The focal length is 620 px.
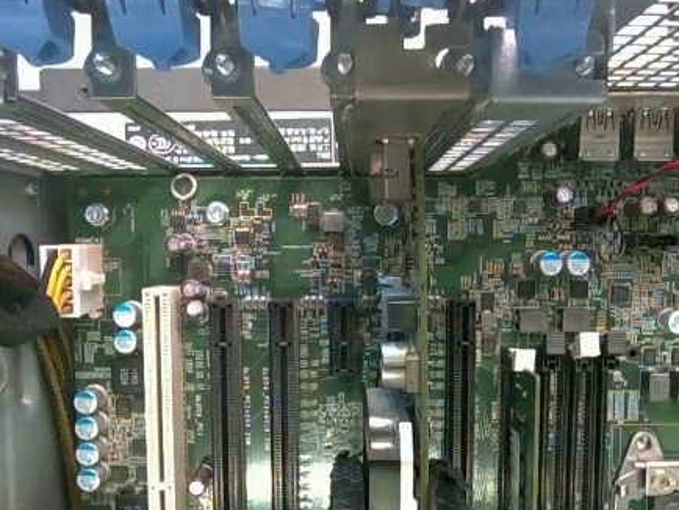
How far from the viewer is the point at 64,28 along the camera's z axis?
0.330ft

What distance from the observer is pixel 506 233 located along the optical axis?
21.4cm

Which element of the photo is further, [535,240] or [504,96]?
[535,240]

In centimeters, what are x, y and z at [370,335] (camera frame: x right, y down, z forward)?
(1.1, 2.8, 21.5)

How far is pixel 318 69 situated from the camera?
4.23 inches

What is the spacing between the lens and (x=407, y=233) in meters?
0.214

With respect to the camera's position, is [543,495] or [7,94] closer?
[7,94]

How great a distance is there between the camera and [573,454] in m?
0.213

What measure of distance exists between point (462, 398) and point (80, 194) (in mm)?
150

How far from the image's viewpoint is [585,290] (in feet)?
0.701

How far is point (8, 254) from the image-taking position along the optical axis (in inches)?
7.65

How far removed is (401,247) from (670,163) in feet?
0.297

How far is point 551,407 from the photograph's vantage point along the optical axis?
0.698 feet

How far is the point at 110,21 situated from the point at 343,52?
37mm

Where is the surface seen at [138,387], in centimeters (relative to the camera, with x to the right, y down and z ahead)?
(-7.0, 4.6, 21.6)

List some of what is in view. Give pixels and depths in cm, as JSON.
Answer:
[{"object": "gpu", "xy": [396, 454], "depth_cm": 13.9}, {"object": "motherboard", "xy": [614, 268], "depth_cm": 21.3}]

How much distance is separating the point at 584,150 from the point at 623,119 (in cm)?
1.7
